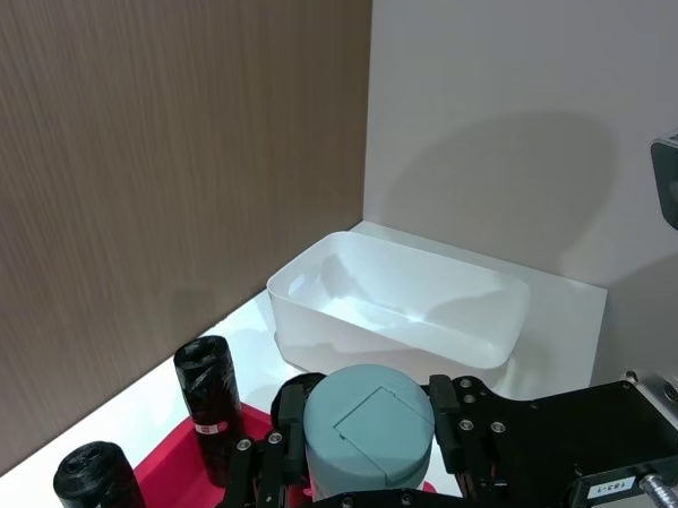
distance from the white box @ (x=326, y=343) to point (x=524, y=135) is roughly 483 mm
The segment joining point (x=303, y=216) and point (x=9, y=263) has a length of 458 mm.
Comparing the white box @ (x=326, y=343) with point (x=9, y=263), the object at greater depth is the white box @ (x=326, y=343).
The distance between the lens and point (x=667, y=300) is 712 mm.
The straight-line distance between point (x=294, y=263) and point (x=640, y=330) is 615 mm.
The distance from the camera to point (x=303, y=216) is 794 mm.
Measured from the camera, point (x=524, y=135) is 727 mm away.
